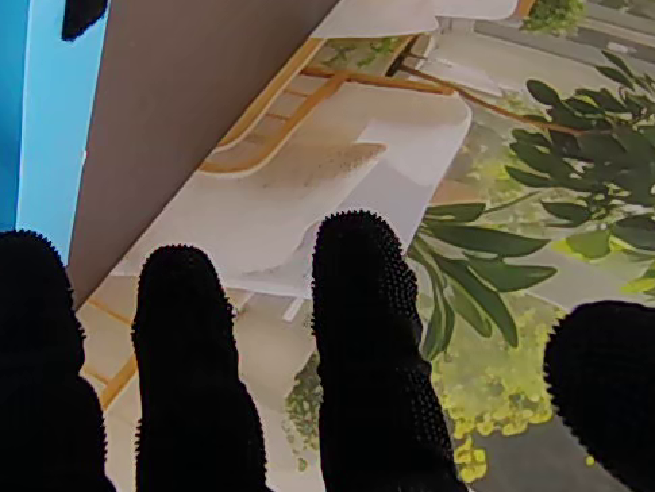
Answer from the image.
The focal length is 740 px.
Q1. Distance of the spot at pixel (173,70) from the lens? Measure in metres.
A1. 0.505 metres

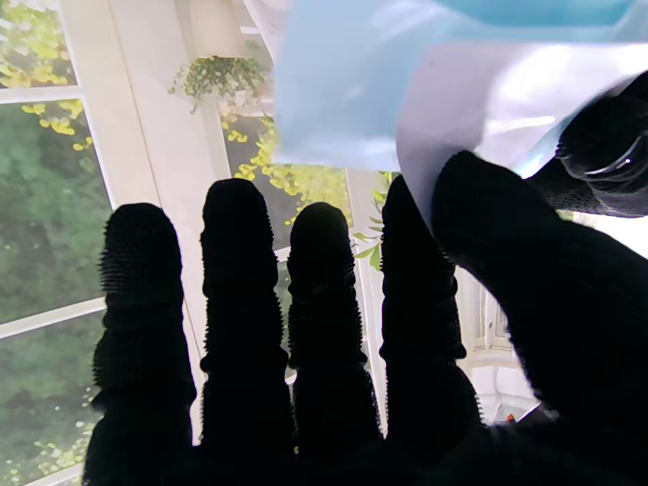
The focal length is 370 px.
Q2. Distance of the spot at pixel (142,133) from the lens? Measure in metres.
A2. 0.383 metres

